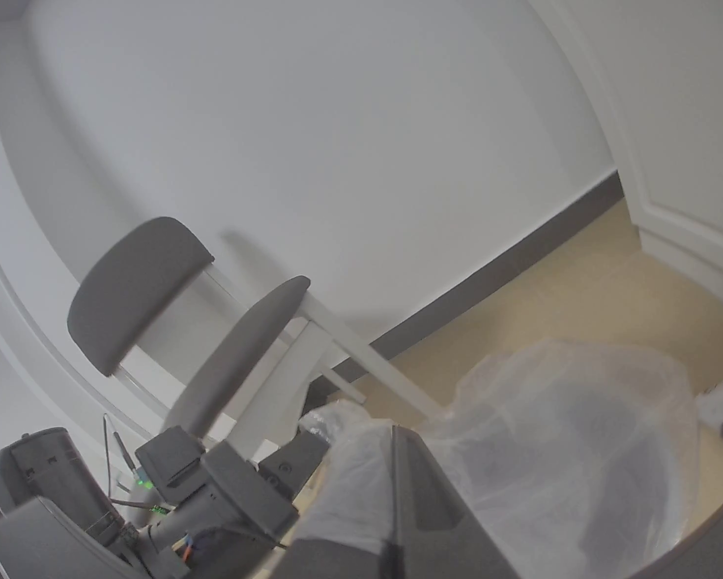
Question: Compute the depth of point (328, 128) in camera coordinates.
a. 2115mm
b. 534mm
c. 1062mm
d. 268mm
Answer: b. 534mm

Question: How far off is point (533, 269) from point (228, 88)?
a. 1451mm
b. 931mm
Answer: b. 931mm

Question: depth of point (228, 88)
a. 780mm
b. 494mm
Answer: b. 494mm

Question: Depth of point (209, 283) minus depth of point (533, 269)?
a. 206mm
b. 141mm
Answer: b. 141mm

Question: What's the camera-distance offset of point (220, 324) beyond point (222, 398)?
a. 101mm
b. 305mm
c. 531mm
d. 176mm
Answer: c. 531mm

